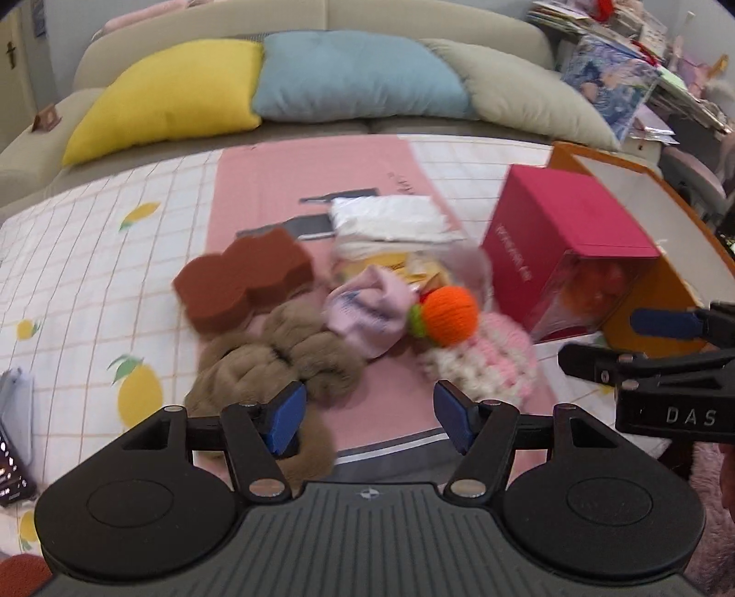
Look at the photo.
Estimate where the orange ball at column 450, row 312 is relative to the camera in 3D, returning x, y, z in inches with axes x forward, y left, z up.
(9.1, -2.2, -0.1)
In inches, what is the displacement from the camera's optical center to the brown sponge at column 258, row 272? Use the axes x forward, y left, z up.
(11.0, 3.7, 1.2)
